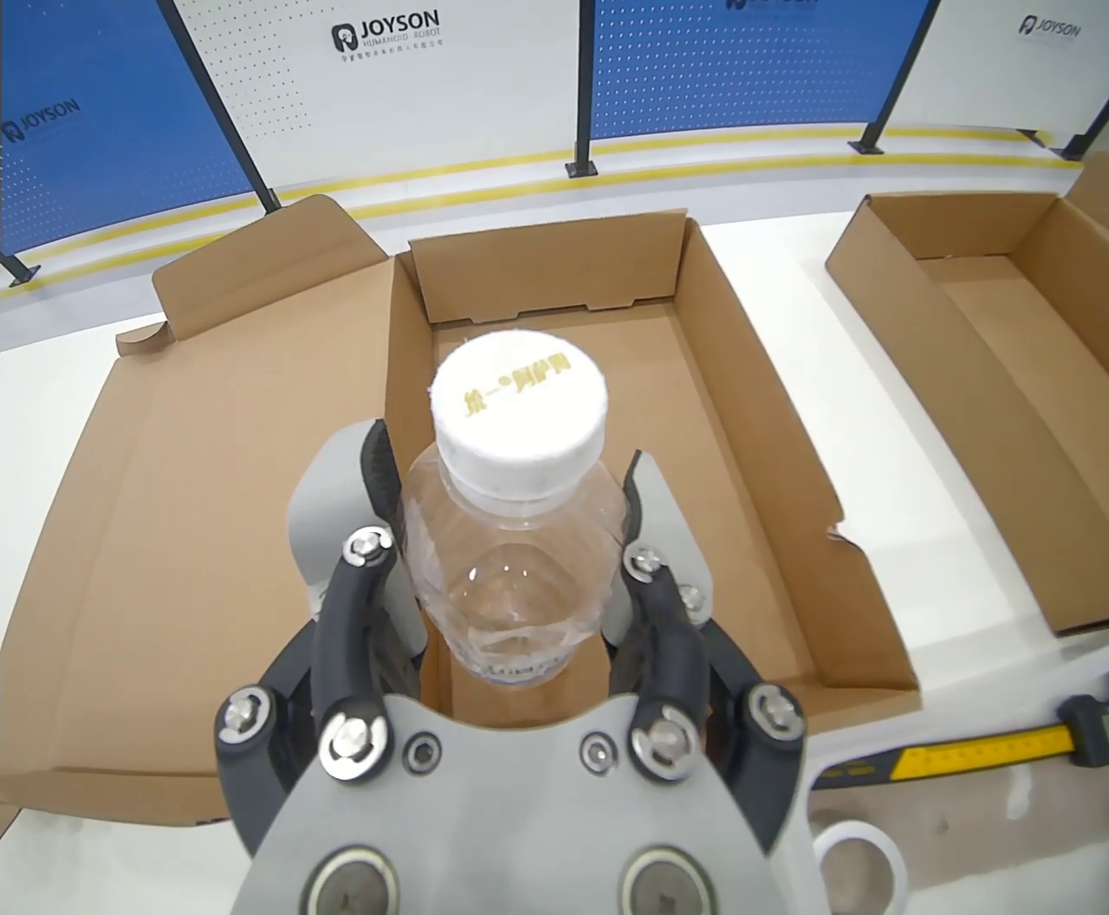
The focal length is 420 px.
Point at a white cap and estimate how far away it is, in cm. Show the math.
Position in the image: (517, 401)
Endpoints: (434, 421), (604, 421)
Size in the image = 604 - 434 = 170 px
Real size: about 3.3 cm
Depth = focal length * real size / size in the image = 420 * 3.3 / 170 = 8.2 cm
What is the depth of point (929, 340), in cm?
26.8
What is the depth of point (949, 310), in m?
0.248
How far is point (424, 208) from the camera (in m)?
1.883
